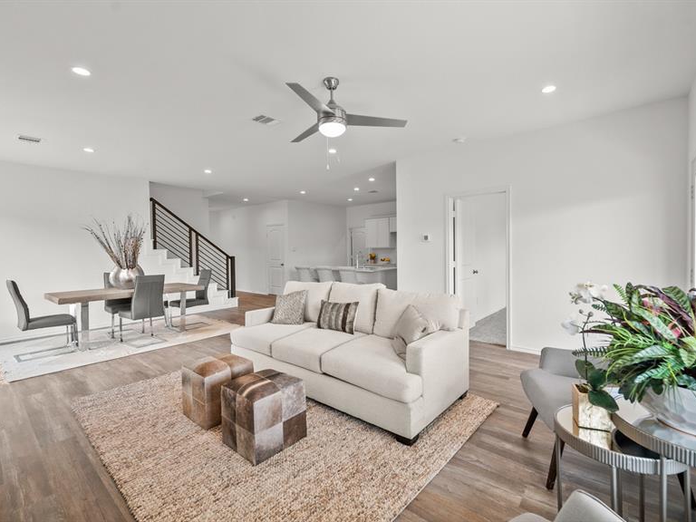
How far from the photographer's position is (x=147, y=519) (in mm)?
1695

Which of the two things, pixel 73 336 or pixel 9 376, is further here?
pixel 73 336

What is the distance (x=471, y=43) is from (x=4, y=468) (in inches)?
154

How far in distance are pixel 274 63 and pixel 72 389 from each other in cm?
341

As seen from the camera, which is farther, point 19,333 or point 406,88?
point 19,333

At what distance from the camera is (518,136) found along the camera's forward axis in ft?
13.4

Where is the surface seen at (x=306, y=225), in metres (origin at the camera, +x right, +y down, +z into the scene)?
(-1.12, -1.00, 9.72)

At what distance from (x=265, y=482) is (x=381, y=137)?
369 cm

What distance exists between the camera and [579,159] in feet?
12.2

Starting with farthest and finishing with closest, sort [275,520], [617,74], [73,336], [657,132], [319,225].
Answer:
[319,225], [73,336], [657,132], [617,74], [275,520]

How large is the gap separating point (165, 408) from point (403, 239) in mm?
3626

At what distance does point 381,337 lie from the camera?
119 inches

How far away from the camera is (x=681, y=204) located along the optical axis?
3.21 meters

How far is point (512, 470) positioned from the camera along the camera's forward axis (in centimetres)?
196

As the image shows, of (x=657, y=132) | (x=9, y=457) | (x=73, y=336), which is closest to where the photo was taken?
(x=9, y=457)

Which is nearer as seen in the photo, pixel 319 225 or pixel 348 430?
pixel 348 430

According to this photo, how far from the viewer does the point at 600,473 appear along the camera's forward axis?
6.20 feet

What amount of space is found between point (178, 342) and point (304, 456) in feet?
11.5

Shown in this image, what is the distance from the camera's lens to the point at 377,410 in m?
2.34

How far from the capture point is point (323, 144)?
4.58m

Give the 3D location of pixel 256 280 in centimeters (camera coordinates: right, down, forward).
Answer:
(-266, 57, 1041)

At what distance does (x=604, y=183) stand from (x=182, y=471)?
4.48 metres

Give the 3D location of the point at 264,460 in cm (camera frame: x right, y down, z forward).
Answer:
(-49, 118, 208)
